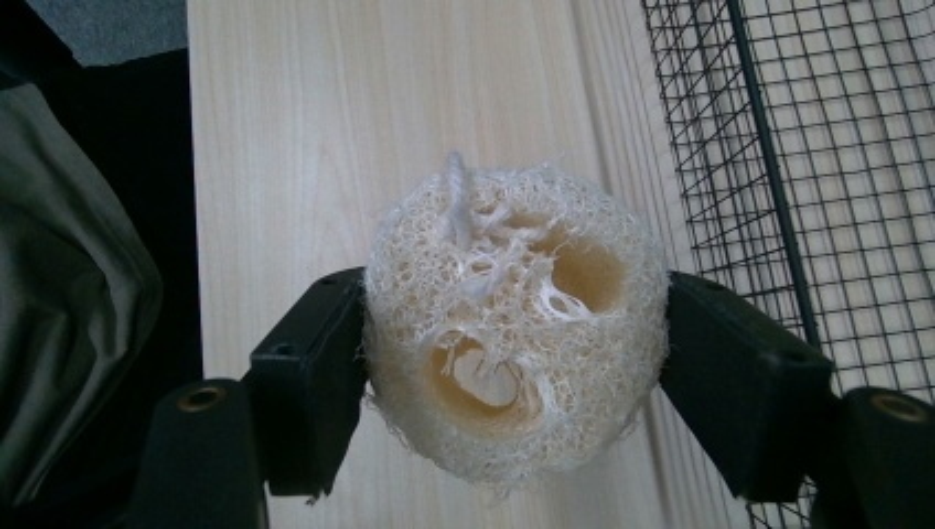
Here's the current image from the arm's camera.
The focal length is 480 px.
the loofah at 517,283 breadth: 5.0 centimeters
